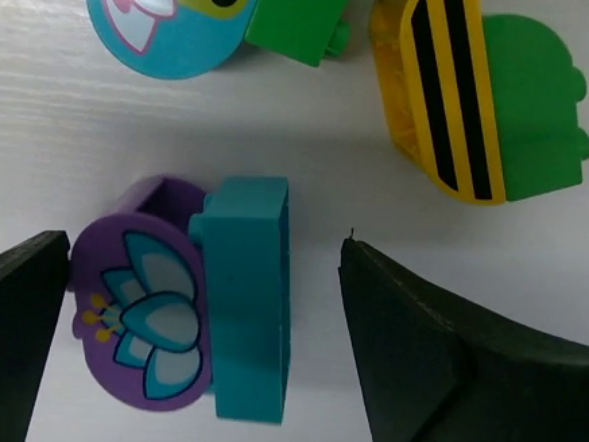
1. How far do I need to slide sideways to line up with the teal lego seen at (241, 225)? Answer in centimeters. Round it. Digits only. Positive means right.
1
